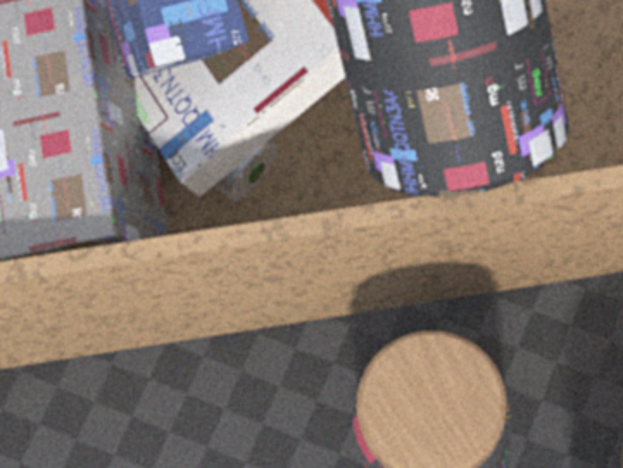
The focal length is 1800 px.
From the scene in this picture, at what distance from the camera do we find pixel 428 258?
76.5 cm

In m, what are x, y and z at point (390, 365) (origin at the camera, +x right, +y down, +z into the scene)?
(0.032, 0.052, 0.718)

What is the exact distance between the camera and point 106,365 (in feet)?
2.728

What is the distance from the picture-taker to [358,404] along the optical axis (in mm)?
716

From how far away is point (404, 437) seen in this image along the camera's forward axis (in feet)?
2.325

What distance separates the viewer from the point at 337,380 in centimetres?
82.0

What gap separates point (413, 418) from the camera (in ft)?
2.332

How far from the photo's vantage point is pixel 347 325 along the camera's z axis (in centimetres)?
82.7

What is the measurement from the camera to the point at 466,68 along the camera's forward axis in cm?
68.3
